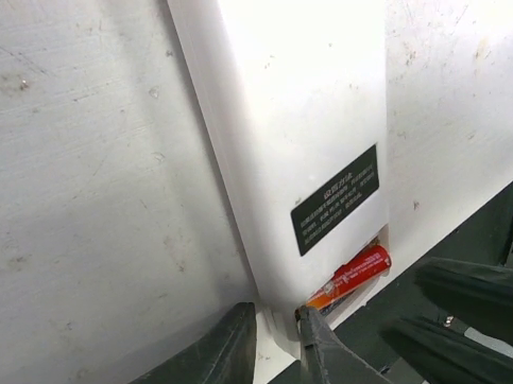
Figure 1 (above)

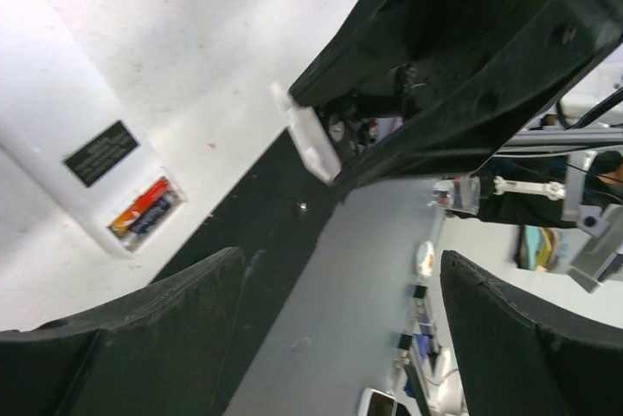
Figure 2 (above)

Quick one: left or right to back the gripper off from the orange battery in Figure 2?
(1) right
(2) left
1
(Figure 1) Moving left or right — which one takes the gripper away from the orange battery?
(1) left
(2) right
1
